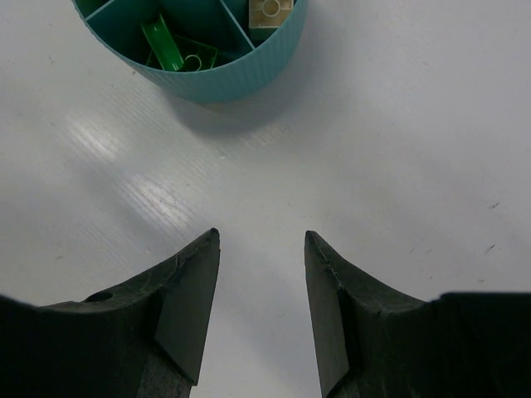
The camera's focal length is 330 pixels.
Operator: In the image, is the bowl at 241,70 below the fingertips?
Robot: No.
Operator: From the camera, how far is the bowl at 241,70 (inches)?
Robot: Roughly 7.9 in from the viewpoint.
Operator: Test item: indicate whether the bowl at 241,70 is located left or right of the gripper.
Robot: Left.
